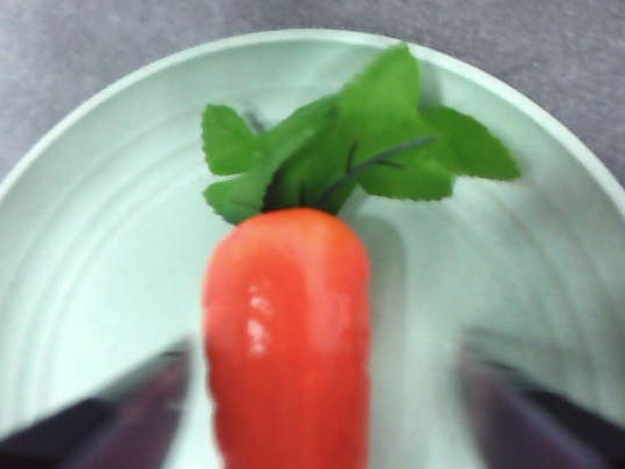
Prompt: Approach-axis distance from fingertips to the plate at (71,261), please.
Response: about 0.043 metres

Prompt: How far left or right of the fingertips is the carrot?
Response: left 0.008 metres

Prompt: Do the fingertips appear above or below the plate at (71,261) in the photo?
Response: below

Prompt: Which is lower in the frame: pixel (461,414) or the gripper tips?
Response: pixel (461,414)

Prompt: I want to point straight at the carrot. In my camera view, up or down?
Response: up

